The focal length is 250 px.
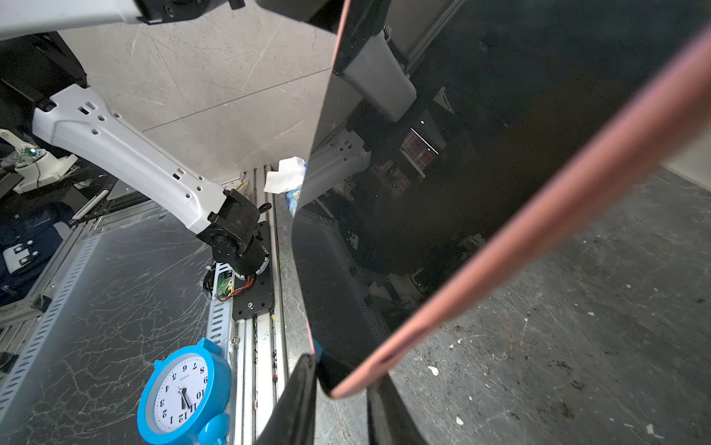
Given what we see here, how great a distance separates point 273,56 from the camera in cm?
54.0

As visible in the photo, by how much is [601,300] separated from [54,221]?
1325 millimetres

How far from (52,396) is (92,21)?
528 mm

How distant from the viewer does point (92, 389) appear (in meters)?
0.39

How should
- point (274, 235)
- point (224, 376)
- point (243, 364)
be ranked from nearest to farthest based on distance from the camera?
point (224, 376)
point (243, 364)
point (274, 235)

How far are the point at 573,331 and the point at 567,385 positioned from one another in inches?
2.53

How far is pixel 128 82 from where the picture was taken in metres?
0.50

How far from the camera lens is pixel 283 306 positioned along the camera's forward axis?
0.42 meters

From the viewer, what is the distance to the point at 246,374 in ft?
1.18

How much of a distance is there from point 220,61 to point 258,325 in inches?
19.64

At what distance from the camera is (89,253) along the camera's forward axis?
23.78 inches

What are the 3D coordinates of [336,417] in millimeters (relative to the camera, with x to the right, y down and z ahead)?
(-8, 225, 308)

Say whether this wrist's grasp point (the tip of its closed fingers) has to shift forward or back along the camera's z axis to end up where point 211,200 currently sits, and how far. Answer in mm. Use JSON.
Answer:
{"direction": "forward", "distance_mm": 254}

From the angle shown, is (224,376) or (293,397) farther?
(224,376)

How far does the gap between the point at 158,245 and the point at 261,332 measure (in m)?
0.36

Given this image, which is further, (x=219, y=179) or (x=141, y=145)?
(x=219, y=179)

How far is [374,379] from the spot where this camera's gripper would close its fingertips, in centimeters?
2.6

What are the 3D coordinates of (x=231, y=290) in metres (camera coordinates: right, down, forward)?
(-0.198, 0.112, 0.443)

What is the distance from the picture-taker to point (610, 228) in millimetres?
388

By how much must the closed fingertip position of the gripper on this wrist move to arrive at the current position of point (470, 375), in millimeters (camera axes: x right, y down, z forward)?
(158, 125, 212)

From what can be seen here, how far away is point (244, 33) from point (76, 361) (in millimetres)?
638

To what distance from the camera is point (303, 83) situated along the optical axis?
1.933 feet

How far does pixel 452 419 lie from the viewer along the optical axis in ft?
0.94

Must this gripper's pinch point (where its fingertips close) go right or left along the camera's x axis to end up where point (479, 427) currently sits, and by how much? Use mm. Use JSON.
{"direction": "right", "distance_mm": 152}

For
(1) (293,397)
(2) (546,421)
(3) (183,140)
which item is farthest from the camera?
(3) (183,140)

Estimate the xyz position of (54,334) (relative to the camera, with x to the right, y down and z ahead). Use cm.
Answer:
(-54.6, 19.8, 47.0)
